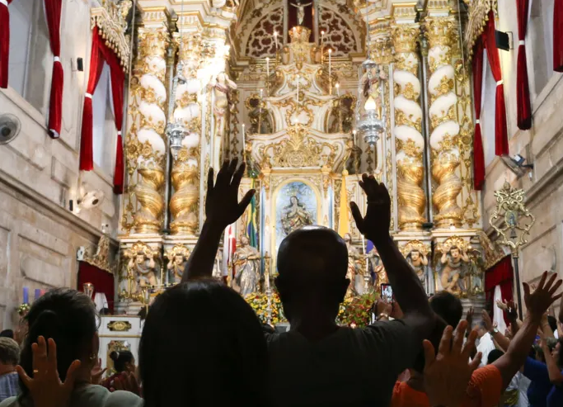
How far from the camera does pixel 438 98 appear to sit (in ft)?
47.7

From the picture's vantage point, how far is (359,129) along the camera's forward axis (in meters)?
12.7

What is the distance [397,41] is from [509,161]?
505cm

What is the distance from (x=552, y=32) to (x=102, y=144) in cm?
863

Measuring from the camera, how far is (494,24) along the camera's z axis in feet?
42.0

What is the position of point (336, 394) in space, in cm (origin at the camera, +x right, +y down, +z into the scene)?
(13, 46, 177)

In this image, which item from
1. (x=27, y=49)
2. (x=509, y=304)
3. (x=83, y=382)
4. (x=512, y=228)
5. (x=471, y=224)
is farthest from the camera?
(x=471, y=224)

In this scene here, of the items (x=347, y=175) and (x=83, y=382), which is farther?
(x=347, y=175)

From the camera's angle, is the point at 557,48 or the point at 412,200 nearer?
the point at 557,48

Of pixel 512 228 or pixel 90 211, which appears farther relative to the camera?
pixel 90 211

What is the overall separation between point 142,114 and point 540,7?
25.5 ft

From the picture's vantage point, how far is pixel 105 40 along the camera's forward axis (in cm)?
1389

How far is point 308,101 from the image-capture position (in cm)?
1671

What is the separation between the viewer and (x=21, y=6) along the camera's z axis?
38.1ft

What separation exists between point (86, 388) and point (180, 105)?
13160 millimetres

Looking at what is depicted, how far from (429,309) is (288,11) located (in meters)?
17.6

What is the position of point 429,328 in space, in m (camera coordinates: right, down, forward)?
(0.41, 0.34, 2.00)

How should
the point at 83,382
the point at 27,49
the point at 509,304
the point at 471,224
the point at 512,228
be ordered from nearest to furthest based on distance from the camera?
the point at 83,382
the point at 509,304
the point at 512,228
the point at 27,49
the point at 471,224

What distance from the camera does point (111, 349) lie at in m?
10.1

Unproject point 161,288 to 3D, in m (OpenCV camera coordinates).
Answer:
(-2.30, 1.63, 14.00)

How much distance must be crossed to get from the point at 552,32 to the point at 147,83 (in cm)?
798

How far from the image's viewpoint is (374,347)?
71.2 inches

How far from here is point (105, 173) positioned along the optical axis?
1424 cm
